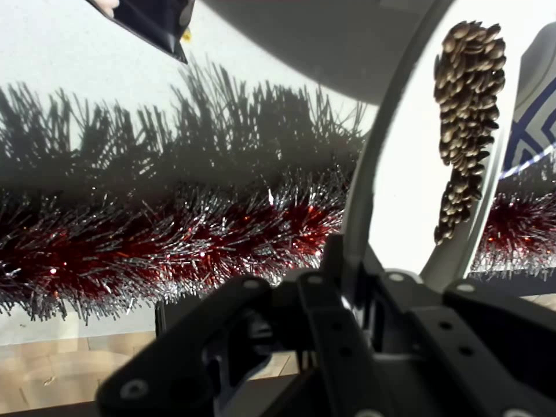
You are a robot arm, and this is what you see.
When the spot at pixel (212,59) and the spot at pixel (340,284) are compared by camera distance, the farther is the spot at pixel (212,59).
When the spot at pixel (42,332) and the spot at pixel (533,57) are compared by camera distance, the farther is the spot at pixel (42,332).
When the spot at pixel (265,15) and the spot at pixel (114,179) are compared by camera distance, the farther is the spot at pixel (114,179).
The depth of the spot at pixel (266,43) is 25 cm.
